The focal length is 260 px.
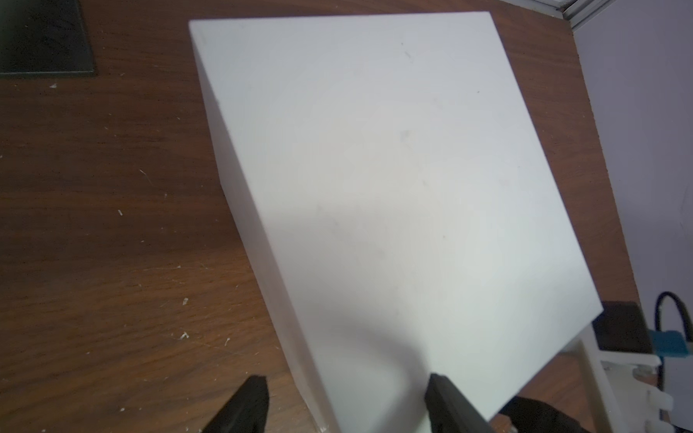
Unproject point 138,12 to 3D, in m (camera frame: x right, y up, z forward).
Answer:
(-0.171, 0.157, 0.220)

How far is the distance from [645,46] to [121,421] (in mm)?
817

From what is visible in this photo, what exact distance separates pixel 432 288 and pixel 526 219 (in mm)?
69

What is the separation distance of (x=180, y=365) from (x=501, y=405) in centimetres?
20.3

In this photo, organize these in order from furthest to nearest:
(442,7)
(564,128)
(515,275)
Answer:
(564,128) → (442,7) → (515,275)

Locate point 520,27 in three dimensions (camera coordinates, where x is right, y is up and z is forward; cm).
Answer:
(28.6, 29.1, 44.7)

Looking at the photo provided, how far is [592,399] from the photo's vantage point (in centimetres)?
14.4

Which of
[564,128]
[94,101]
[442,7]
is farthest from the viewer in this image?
[564,128]

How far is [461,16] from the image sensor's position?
0.140 m

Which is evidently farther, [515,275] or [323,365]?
[515,275]

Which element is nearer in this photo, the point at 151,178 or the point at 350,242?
the point at 350,242

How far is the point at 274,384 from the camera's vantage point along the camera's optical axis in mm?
203

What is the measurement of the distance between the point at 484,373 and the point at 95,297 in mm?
238

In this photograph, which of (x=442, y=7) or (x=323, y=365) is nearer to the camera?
(x=323, y=365)

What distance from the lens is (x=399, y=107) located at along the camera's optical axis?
114 mm

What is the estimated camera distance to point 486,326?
0.352 feet

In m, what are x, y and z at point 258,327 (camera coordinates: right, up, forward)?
(-0.072, -0.085, 0.207)

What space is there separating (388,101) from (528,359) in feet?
0.399

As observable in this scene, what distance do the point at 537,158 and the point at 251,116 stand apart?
0.479ft

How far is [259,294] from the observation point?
21.2cm

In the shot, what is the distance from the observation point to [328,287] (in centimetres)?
8.6

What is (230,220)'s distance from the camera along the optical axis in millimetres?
215

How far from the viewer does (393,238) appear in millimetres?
99
